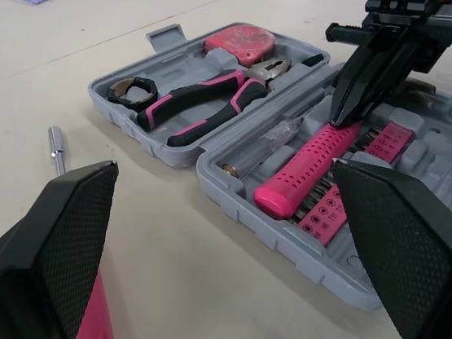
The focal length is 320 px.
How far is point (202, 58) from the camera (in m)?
0.320
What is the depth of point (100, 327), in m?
0.133
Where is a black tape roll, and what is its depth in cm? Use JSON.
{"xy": [115, 94], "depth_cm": 26.8}
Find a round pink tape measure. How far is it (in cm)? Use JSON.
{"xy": [238, 41], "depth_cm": 32.6}
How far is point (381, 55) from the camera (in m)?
0.207
